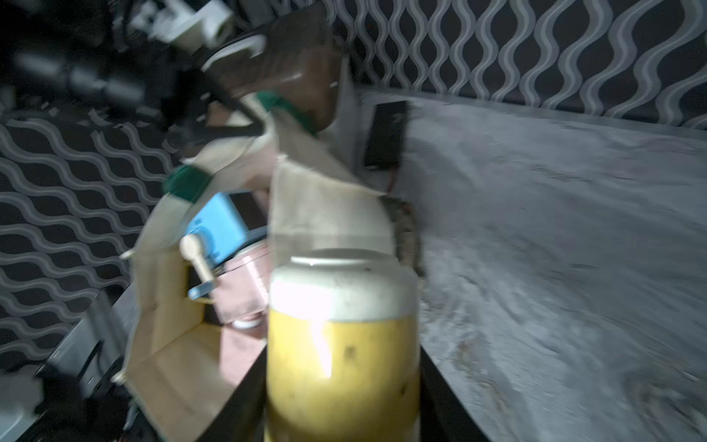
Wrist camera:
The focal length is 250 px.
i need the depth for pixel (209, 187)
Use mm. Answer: 290 mm
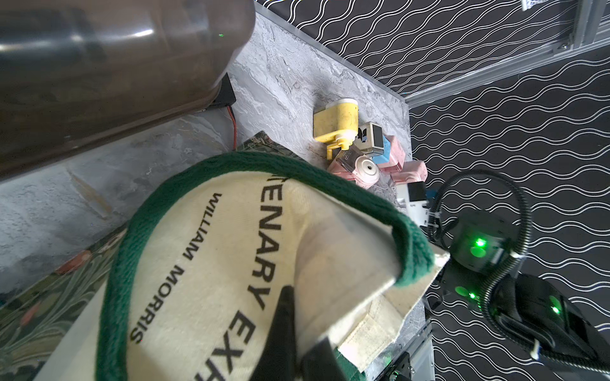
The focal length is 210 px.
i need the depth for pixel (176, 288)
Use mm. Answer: 116 mm
